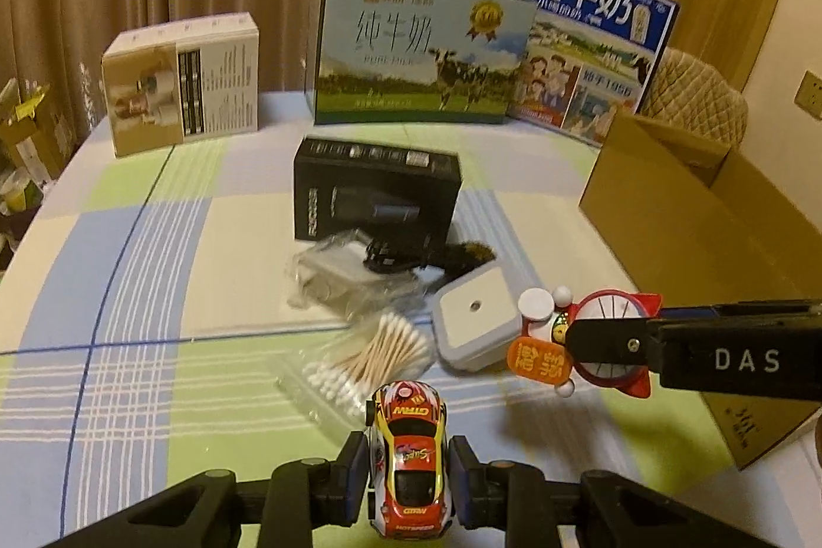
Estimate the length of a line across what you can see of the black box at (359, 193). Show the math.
True span ≈ 12.6 cm
Endpoints: (294, 187), (455, 203)
Span in pixels = √((455 - 294)² + (203 - 187)²) = 162 px
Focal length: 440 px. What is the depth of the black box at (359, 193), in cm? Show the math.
Distance = focal length × true span / span in pixels = 440 × 12.6 / 162 = 34.2 cm
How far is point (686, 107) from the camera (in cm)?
65.8
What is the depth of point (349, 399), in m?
0.265
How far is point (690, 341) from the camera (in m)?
0.108
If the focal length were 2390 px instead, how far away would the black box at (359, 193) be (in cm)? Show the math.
Distance = focal length × true span / span in pixels = 2390 × 12.6 / 162 = 185.9 cm
